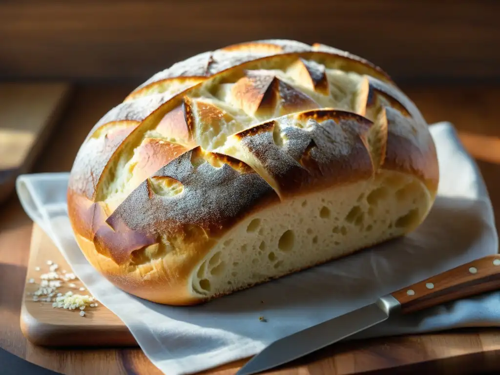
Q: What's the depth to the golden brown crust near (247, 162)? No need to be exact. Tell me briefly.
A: Its depth is about 59 centimeters.
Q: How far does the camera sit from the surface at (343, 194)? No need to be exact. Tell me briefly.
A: It's roughly 62 centimeters from the lens.
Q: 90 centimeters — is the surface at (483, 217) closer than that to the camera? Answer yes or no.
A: Yes.
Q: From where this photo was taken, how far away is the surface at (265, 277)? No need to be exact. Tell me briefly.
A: Depth: 63 centimeters.
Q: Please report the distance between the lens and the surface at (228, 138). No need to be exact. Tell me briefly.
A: I'd say 60 centimeters.
